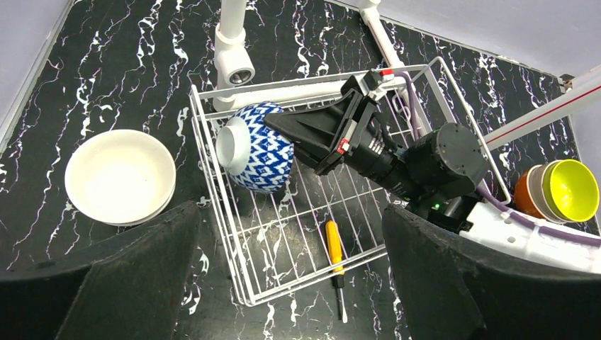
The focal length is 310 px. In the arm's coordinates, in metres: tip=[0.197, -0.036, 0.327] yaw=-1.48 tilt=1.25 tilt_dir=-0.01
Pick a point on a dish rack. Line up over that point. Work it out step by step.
Dish rack: at (270, 224)
Spot straight below the gripper: (226, 258)
Offset right in the picture ≈ 0.061 m
Offset up in the picture ≈ 0.053 m
Picture right, in the arm's axes = (cos(yaw), sin(yaw)) = (cos(-1.48), sin(-1.48)) = (0.091, -0.996)
Picture up, in the arm's axes = (-sin(yaw), cos(yaw)) = (0.996, 0.091)
Move = offset right · picture right + offset up · picture up = 0.061 · (0.091, -0.996) + 0.053 · (0.996, 0.091) = (0.058, -0.056) m
Target = tip + move = (0.197, -0.036) + (0.058, -0.056) = (0.255, -0.092) m
Length of the move = √(0.058² + (-0.056)²) = 0.081 m
Lined up already (within 0.02 m)? 0.081 ≥ 0.02, so no
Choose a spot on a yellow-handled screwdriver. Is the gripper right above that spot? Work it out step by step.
Yellow-handled screwdriver: at (334, 246)
Spot straight below the gripper: (226, 258)
Offset right in the picture ≈ 0.159 m
Offset up in the picture ≈ 0.023 m
Picture right, in the arm's axes = (cos(yaw), sin(yaw)) = (cos(-1.48), sin(-1.48)) = (0.091, -0.996)
Picture up, in the arm's axes = (-sin(yaw), cos(yaw)) = (0.996, 0.091)
Move = offset right · picture right + offset up · picture up = 0.159 · (0.091, -0.996) + 0.023 · (0.996, 0.091) = (0.037, -0.156) m
Target = tip + move = (0.197, -0.036) + (0.037, -0.156) = (0.234, -0.192) m
Length of the move = √(0.037² + (-0.156)²) = 0.160 m
Lined up (within 0.02 m)? 0.160 ≥ 0.02, so no
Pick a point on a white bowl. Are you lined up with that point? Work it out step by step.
White bowl: at (120, 173)
Spot straight below the gripper: (226, 258)
Offset right in the picture ≈ -0.149 m
Offset up in the picture ≈ 0.100 m
Picture right, in the arm's axes = (cos(yaw), sin(yaw)) = (cos(-1.48), sin(-1.48)) = (0.091, -0.996)
Picture up, in the arm's axes = (-sin(yaw), cos(yaw)) = (0.996, 0.091)
Move = offset right · picture right + offset up · picture up = -0.149 · (0.091, -0.996) + 0.100 · (0.996, 0.091) = (0.086, 0.158) m
Target = tip + move = (0.197, -0.036) + (0.086, 0.158) = (0.283, 0.122) m
Length of the move = √(0.086² + 0.158²) = 0.180 m
Lined up (within 0.02 m)? 0.180 ≥ 0.02, so no
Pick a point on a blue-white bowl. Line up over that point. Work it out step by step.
Blue-white bowl: at (255, 151)
Spot straight below the gripper: (226, 258)
Offset right in the picture ≈ 0.008 m
Offset up in the picture ≈ 0.104 m
Picture right, in the arm's axes = (cos(yaw), sin(yaw)) = (cos(-1.48), sin(-1.48)) = (0.091, -0.996)
Picture up, in the arm's axes = (-sin(yaw), cos(yaw)) = (0.996, 0.091)
Move = offset right · picture right + offset up · picture up = 0.008 · (0.091, -0.996) + 0.104 · (0.996, 0.091) = (0.104, 0.001) m
Target = tip + move = (0.197, -0.036) + (0.104, 0.001) = (0.301, -0.035) m
Length of the move = √(0.104² + 0.001²) = 0.104 m
Lined up already (within 0.02 m)? 0.104 ≥ 0.02, so no
